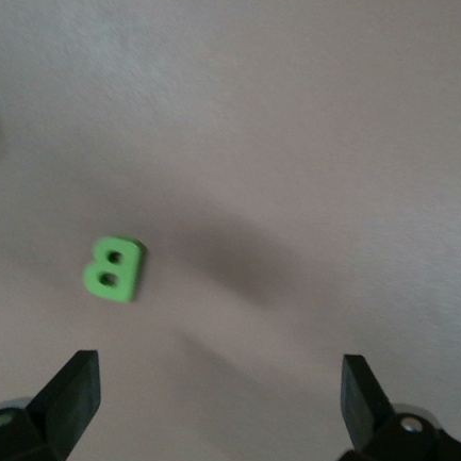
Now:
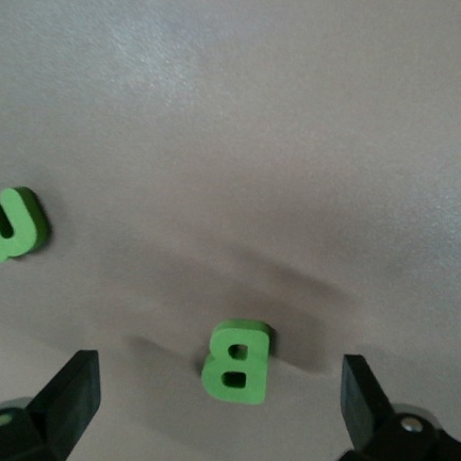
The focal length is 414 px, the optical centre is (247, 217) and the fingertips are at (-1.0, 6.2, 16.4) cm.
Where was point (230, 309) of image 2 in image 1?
[115, 226]
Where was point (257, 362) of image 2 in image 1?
[127, 268]
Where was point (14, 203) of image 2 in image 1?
out of view
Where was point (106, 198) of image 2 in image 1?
[37, 127]
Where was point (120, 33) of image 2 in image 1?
[67, 10]
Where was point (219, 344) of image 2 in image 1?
[100, 249]
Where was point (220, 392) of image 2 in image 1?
[96, 288]
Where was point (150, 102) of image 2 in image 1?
[80, 63]
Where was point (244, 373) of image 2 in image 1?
[116, 275]
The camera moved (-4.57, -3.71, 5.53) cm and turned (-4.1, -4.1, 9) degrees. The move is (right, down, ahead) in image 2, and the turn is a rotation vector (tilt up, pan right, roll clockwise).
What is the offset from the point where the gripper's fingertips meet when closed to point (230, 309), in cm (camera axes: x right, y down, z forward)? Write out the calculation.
Same point in image 1: (115, 226)
Lens distortion: small
Corrected for the turn = (115, 226) rotated by (4.1, 4.1, -9) degrees = (148, 214)
Shift in y = 214 - 309 = -95 px
Pixels from centre = 214 - 217 = -3 px
Depth = (focal length * move down - pixels from centre * move ahead) / shift = (414 * (-3.71) - (-3) * 5.53) / (-95) = (-1535.94 - (-16.59)) / (-95) = -1519.35 / (-95) = 16.0 cm
Right of the camera = (x - centre x) * depth / focal length = (230 - 247) * 16.0 / 414 = -0.7 cm
Down from the camera = (y - centre y) * depth / focal length = (309 - 217) * 16.0 / 414 = 3.6 cm
Offset = (right, down, depth) - fingertips = (-0.7, 3.6, 16.0) - (-1.0, 6.2, 16.4) = (0.3, -2.6, -0.4) cm
Is that point where the fingertips would close? no
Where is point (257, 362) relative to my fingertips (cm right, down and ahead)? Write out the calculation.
Same point in image 1: (127, 268)
Lens distortion: small
Corrected for the turn = (127, 268) rotated by (4.1, 4.1, -9) degrees = (166, 253)
Shift in y = 253 - 362 = -109 px
Pixels from centre = 253 - 217 = 36 px
Depth = (focal length * move down - pixels from centre * move ahead) / shift = (414 * (-3.71) - 36 * 5.53) / (-109) = (-1535.94 - 199.08) / (-109) = -1735.02 / (-109) = 15.9 cm
Right of the camera = (x - centre x) * depth / focal length = (257 - 247) * 15.9 / 414 = 0.4 cm
Down from the camera = (y - centre y) * depth / focal length = (362 - 217) * 15.9 / 414 = 5.6 cm
Offset = (right, down, depth) - fingertips = (0.4, 5.6, 15.9) - (-1.0, 6.2, 16.4) = (1.4, -0.6, -0.5) cm
Is that point where the fingertips would close? yes
